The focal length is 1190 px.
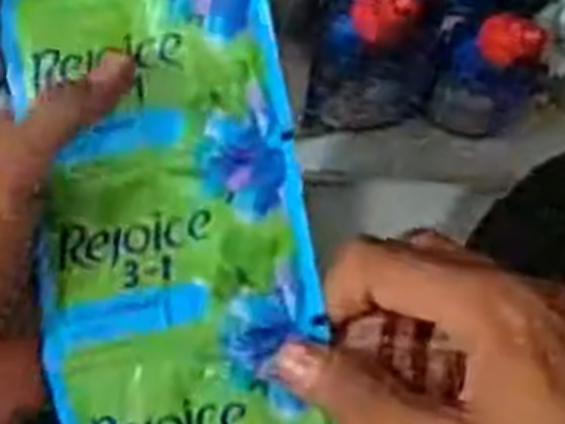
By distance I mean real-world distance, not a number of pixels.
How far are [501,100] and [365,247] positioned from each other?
1.631 ft

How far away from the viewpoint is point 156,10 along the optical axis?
0.410 meters

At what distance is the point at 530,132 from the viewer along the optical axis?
867 millimetres

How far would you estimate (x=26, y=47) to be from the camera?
41.2 cm

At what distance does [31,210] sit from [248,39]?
9.4 cm

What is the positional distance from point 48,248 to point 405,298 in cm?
12.0

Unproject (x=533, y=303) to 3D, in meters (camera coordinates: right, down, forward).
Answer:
(0.075, 0.027, 0.362)

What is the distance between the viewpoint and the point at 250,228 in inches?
15.37

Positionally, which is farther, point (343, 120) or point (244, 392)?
point (343, 120)

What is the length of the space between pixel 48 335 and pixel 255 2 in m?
0.132

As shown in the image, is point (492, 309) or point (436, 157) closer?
point (492, 309)

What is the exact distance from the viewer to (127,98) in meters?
0.406

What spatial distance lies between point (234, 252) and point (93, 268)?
49 millimetres

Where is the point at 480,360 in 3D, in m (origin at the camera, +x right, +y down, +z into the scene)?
(0.060, 0.045, 0.367)

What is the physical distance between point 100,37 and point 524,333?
17.6cm

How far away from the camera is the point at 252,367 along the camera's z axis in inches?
15.10

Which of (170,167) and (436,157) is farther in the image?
(436,157)

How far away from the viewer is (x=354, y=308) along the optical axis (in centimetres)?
37.8

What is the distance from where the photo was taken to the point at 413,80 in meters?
0.853

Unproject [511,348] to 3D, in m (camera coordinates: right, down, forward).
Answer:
(0.069, 0.041, 0.363)

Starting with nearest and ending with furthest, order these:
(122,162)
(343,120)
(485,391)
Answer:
(485,391) → (122,162) → (343,120)

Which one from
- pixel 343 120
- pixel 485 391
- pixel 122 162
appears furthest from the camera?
pixel 343 120

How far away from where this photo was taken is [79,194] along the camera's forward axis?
40.1cm
